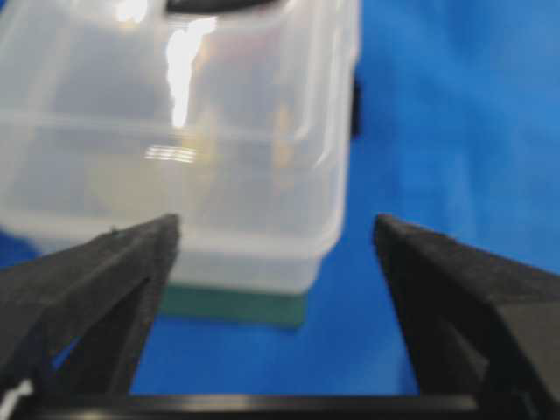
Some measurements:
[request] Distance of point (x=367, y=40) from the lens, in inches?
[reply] 18.5in
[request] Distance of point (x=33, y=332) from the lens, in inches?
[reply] 3.5in
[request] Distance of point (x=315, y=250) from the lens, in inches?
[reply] 11.0in
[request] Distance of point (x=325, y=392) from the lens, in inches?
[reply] 12.4in
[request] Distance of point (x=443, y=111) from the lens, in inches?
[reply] 16.9in
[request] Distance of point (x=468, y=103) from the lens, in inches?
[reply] 17.0in
